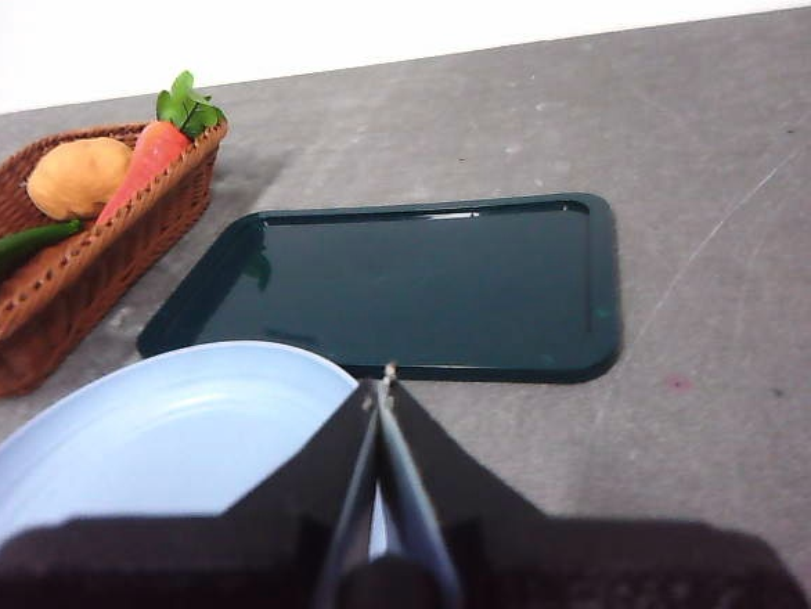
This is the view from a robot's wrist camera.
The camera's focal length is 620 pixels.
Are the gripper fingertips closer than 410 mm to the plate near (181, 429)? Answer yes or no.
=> yes
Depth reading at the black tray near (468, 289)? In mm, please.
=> Depth: 347 mm.
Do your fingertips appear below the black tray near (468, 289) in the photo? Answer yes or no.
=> Yes.
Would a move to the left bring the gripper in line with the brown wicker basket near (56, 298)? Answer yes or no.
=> yes
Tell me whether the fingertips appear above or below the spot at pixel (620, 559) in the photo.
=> The fingertips appear above the spot at pixel (620, 559) in the photo.
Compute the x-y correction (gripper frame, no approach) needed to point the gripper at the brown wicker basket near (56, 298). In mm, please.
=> You'd move 175 mm to the left and 62 mm down.
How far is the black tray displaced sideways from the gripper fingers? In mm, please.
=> For the black tray: 49 mm to the right.
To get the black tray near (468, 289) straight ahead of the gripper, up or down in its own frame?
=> To aim directly at the black tray near (468, 289), the end effector must shift, in its own frame, down.
